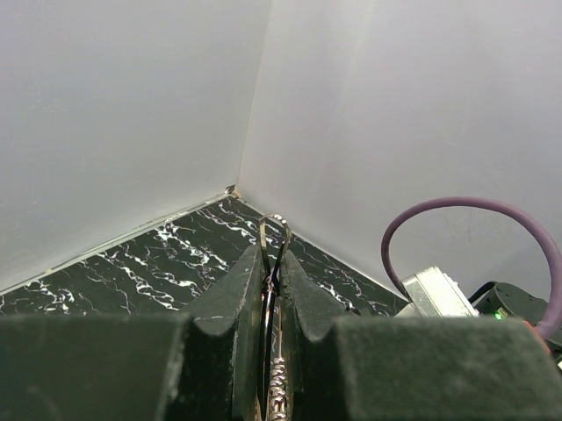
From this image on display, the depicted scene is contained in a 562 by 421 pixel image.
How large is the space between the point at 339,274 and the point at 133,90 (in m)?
0.569

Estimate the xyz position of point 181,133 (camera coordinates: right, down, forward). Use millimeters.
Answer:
(-209, -178, 771)

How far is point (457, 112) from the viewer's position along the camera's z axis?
0.615 metres

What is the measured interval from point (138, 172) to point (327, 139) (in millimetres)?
424

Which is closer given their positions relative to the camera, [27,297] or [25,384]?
[25,384]

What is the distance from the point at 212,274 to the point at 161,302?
120 mm

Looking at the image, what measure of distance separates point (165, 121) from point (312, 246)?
1.456 feet

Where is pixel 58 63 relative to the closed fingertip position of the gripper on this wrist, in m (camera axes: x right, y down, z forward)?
(-0.325, -0.245, 0.365)

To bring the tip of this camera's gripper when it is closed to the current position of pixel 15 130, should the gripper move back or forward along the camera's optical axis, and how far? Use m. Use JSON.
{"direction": "forward", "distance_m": 0.358}

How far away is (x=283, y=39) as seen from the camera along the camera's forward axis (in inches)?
30.83

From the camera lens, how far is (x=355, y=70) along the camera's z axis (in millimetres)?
702

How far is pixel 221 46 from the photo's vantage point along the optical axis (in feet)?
2.412

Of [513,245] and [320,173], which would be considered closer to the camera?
[513,245]

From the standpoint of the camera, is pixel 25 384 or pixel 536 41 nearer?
pixel 25 384

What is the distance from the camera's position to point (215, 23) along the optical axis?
69.4 cm

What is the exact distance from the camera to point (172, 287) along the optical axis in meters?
0.649

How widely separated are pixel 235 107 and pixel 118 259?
0.454 metres

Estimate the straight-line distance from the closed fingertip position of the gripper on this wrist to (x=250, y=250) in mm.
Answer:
16

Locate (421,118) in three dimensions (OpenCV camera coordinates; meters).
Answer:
(0.281, -0.180, 0.656)

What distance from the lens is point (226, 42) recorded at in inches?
29.13

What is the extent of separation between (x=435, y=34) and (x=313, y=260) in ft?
1.673

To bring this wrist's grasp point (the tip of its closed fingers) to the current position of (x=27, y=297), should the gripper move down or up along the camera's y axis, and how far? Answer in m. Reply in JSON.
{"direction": "down", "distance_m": 0.122}

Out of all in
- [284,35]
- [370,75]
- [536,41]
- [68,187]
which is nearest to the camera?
[536,41]

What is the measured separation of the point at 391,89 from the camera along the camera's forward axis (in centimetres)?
67.1

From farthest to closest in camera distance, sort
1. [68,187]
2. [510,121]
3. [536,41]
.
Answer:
[68,187]
[510,121]
[536,41]

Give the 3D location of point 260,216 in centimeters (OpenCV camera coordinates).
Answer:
(-3.8, 0.9, 91.6)

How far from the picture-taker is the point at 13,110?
0.495 m
